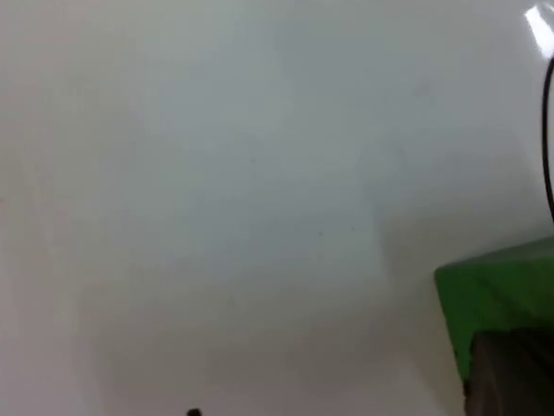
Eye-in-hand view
the green cube at (510, 291) z-depth (cm) ... 12.3
farther of the point at (186, 360) and the point at (463, 254) ... point at (463, 254)
distance between the point at (77, 216) and the green cube at (510, 291) (cm) ... 9.7
viewer distance to the point at (81, 72) (cm) ... 13.8
the point at (77, 216) range from camera (cm) ... 13.3
camera depth of the point at (515, 324) (cm) ... 12.1
the point at (446, 375) camera depth (cm) ... 15.4
